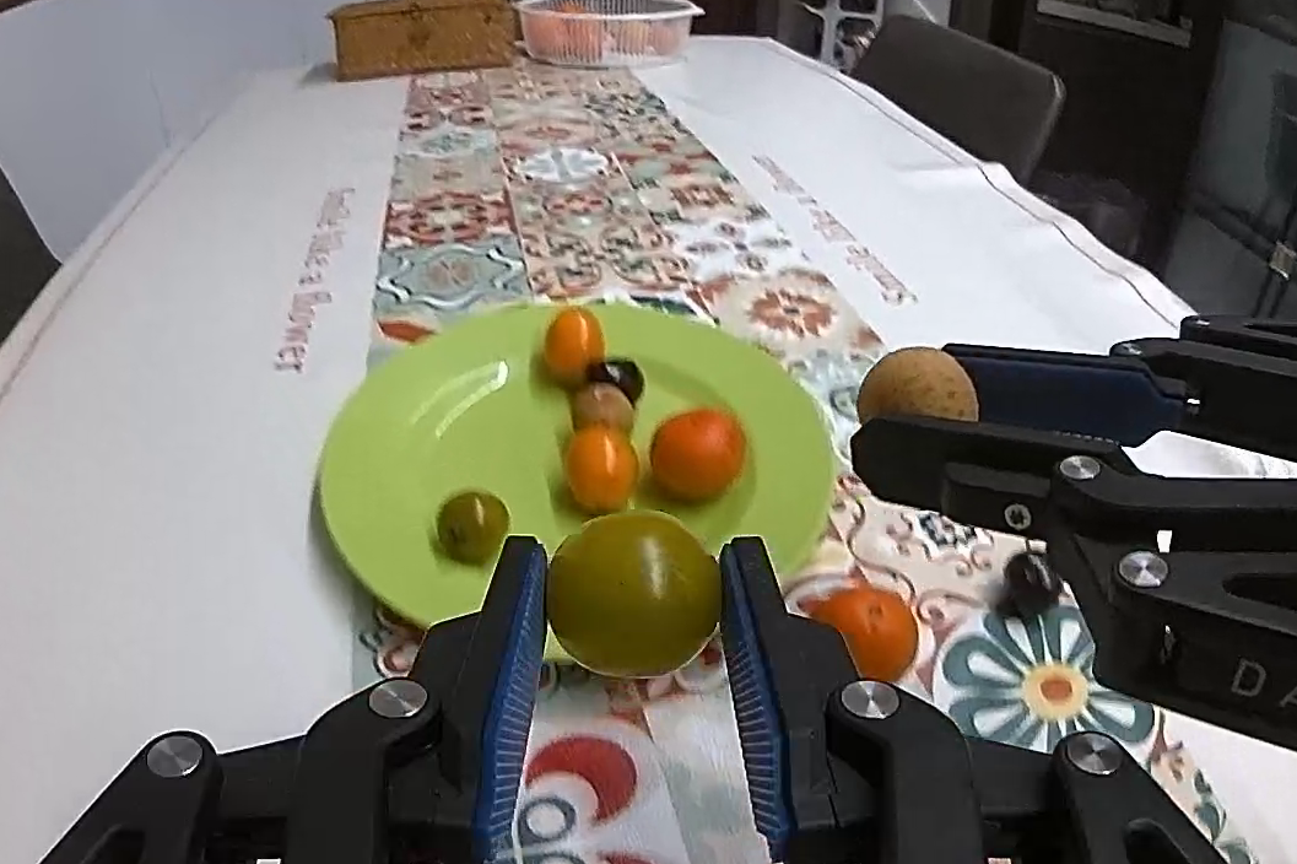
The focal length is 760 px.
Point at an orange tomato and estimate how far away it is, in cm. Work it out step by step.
Location: (698, 449)
Endpoints: (650, 455), (745, 455)
Size in the image = 745 - 650 = 95 px
Real size ≈ 3.8 cm
Distance = focal length × real size / size in the image = 760 × 3.8 / 95 = 30.4 cm
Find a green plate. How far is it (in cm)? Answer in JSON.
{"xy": [459, 410], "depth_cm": 35.7}
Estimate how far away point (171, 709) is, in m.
0.219
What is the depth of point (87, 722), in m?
0.207
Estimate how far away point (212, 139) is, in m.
0.763
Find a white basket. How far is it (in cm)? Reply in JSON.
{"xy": [568, 27], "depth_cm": 93.8}
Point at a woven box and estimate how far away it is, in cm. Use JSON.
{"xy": [419, 33], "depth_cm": 93.4}
